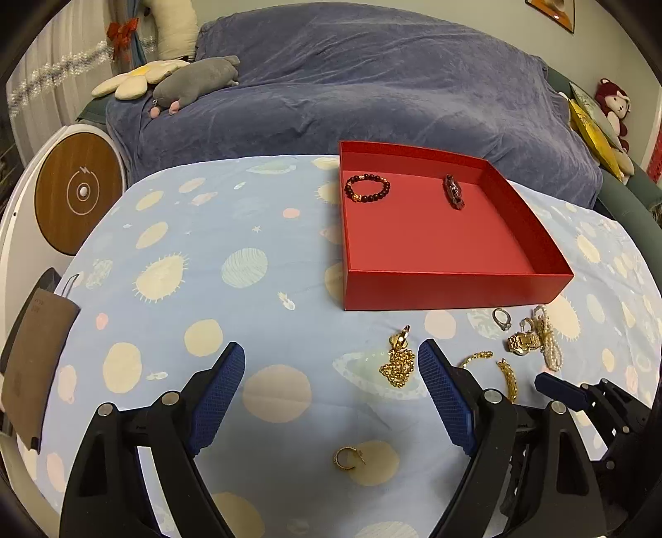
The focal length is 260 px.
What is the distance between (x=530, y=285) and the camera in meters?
0.187

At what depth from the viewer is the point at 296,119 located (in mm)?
697

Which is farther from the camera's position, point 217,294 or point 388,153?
point 388,153

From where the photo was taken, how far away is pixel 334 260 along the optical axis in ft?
0.807

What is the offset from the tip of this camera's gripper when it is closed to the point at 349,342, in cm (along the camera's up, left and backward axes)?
(-1.4, -1.3, -6.3)

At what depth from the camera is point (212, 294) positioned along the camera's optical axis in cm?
21.8

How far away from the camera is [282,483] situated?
0.125 meters

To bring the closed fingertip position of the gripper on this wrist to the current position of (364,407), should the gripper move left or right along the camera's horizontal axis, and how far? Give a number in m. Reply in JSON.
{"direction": "right", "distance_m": 0.022}

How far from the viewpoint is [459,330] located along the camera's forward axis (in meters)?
0.200

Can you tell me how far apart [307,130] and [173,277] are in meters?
0.682

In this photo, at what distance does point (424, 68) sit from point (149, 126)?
1195mm

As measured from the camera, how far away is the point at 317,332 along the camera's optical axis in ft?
0.653

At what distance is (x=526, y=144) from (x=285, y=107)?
0.881 metres

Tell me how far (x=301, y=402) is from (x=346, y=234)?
129 mm

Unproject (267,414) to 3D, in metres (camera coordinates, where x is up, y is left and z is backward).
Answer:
(-0.094, 0.045, -0.156)

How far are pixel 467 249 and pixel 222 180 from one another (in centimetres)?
35.2

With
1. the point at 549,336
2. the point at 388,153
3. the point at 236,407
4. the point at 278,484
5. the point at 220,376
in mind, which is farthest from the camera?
the point at 388,153

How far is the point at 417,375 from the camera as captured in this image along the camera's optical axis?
17.7 cm

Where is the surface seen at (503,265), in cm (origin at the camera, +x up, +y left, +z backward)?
(1.5, -19.6, -24.8)

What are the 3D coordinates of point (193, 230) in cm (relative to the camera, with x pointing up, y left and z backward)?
(5.9, 16.8, -27.4)

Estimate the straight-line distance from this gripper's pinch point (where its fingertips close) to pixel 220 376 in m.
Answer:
0.061

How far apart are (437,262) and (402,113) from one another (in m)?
0.674

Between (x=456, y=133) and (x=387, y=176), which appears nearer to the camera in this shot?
(x=387, y=176)

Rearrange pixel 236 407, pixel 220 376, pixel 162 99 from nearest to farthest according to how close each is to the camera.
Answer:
pixel 220 376, pixel 236 407, pixel 162 99

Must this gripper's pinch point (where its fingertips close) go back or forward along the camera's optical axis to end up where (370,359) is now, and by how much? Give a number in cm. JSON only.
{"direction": "forward", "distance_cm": 5.5}

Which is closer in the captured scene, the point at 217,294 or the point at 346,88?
the point at 217,294

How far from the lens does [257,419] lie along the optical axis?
0.503 feet
